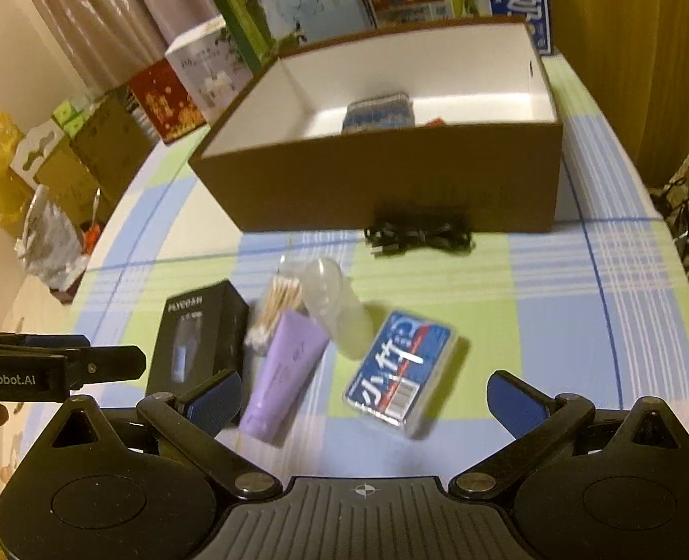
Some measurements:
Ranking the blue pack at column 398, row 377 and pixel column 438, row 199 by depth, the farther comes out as pixel column 438, row 199.
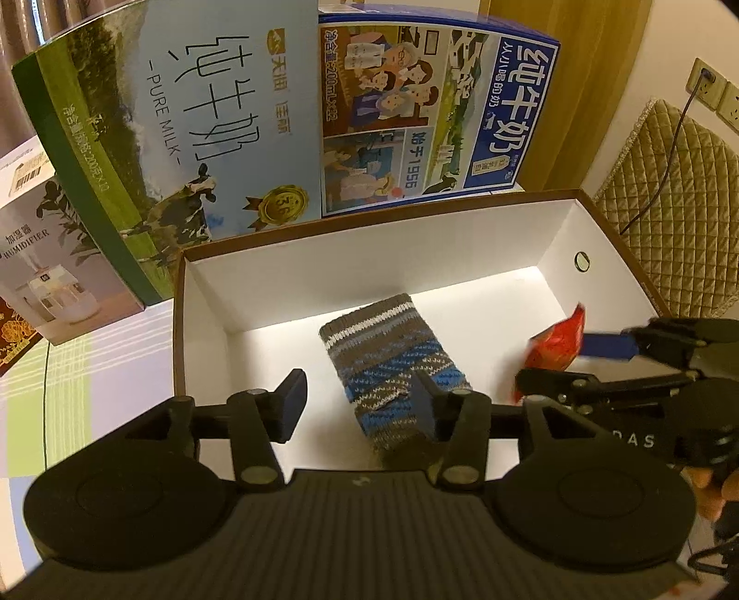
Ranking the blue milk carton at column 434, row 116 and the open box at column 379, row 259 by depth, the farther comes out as the blue milk carton.
